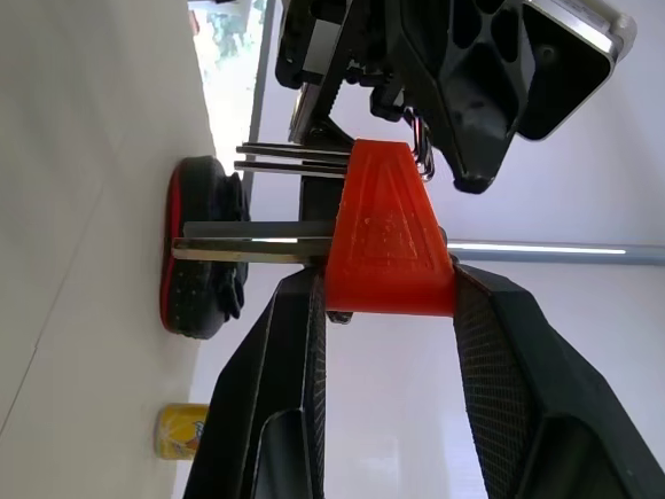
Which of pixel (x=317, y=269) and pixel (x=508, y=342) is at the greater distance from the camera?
pixel (x=317, y=269)

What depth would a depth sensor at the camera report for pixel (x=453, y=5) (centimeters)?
8.8

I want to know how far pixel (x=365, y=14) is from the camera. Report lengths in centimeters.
12.2

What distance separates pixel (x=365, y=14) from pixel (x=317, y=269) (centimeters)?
7.3

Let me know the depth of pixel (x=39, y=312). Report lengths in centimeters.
25.9

